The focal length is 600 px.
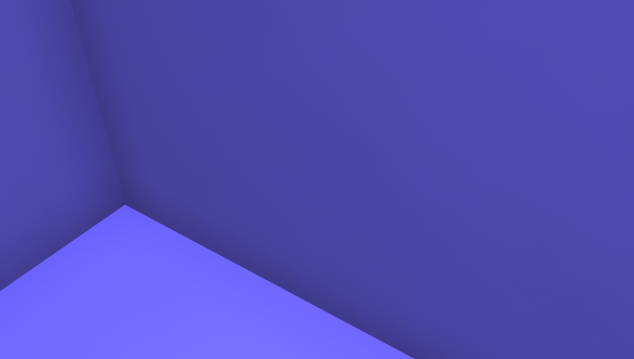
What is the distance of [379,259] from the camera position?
30.4 cm

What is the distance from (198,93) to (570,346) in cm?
21.9

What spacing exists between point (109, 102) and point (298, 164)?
0.15 m

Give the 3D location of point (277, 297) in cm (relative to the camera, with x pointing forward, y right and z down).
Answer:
(36.6, -2.5, 7.2)

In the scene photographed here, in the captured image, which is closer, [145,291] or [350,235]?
[350,235]

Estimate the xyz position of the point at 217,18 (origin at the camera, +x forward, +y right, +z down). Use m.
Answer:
(0.281, -0.047, -0.076)

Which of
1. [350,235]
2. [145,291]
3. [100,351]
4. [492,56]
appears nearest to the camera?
[492,56]

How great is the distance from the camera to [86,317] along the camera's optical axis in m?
0.35

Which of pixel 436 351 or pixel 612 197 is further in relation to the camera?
pixel 436 351

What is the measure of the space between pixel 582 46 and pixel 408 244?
0.13m

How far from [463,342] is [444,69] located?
5.76 inches

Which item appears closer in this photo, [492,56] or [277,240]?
[492,56]

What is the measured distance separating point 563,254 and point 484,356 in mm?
84

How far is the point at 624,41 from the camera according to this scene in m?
0.18

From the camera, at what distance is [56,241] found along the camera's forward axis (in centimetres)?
39.5

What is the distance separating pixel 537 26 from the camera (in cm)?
19.7

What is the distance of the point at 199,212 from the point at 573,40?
25.5 cm

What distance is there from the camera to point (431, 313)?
0.30m

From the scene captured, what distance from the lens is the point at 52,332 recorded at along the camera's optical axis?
346 millimetres

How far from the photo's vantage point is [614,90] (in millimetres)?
193

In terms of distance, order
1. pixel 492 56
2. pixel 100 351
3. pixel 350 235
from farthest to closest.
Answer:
1. pixel 100 351
2. pixel 350 235
3. pixel 492 56

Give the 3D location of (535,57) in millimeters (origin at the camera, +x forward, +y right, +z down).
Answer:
(202, 74, -41)

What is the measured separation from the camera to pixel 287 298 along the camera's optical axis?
36.6cm
